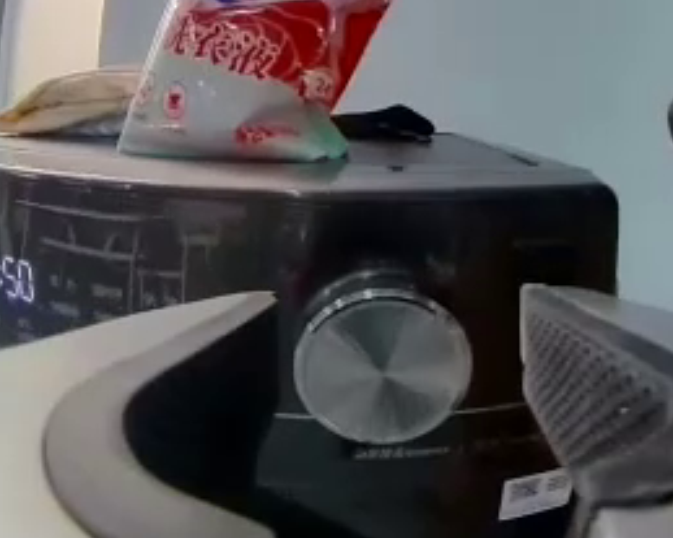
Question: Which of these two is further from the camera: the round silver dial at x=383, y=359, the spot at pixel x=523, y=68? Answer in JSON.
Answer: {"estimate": "spot at pixel x=523, y=68"}

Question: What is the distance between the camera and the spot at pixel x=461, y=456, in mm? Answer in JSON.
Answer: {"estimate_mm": 180}

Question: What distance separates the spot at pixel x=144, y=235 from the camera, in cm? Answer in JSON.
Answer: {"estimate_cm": 16}

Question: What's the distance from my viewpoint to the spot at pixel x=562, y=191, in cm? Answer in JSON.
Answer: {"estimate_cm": 15}

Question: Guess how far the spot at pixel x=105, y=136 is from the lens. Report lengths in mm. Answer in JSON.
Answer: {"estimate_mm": 377}

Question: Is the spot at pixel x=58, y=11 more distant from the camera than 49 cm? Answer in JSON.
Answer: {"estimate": true}

